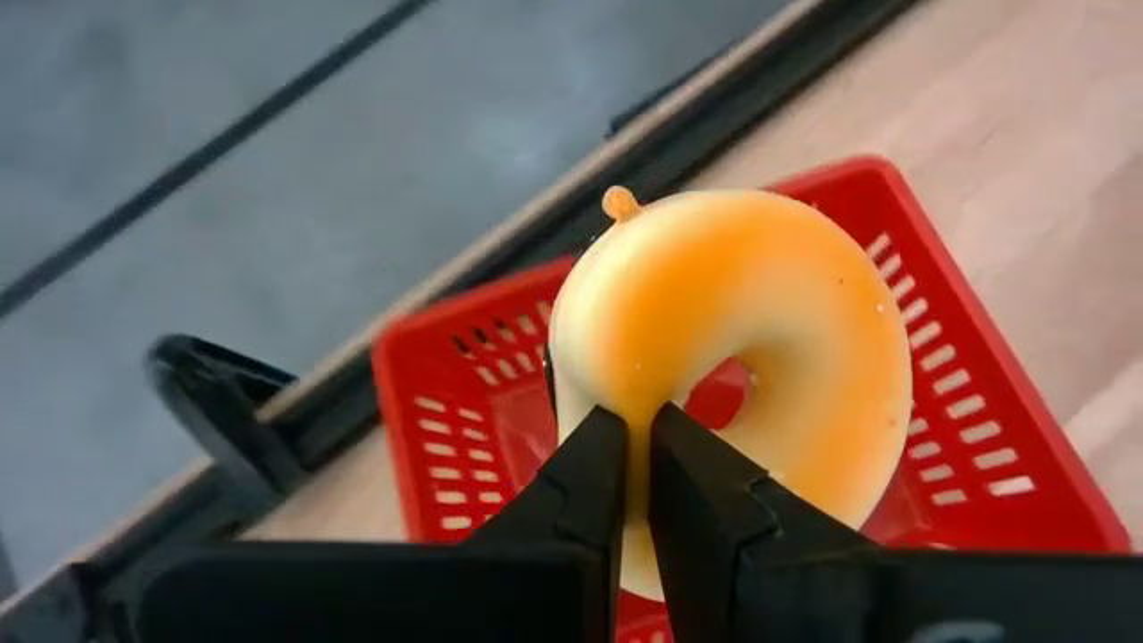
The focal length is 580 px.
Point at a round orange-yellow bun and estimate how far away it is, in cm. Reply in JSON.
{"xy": [724, 275], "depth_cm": 10.7}
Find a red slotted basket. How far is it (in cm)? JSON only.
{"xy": [993, 490], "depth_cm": 15.2}
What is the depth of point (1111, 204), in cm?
20.2
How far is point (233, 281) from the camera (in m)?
1.229
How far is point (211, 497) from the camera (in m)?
0.205
